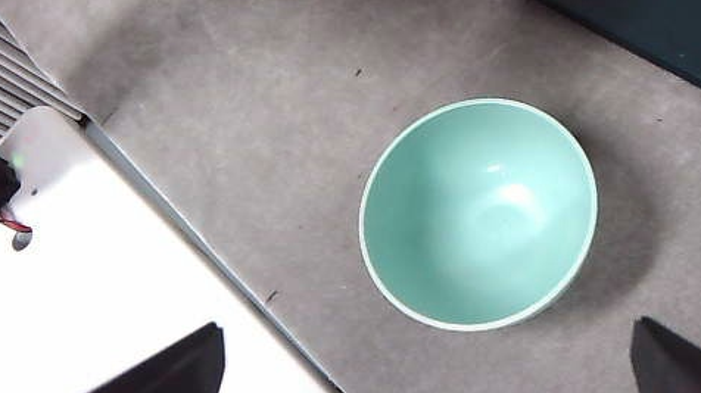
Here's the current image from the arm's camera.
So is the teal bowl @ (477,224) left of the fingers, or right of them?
right
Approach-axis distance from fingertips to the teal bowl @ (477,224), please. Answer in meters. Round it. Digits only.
0.23
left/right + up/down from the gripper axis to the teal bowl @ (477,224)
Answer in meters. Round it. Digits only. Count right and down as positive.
(0.03, 0.08)
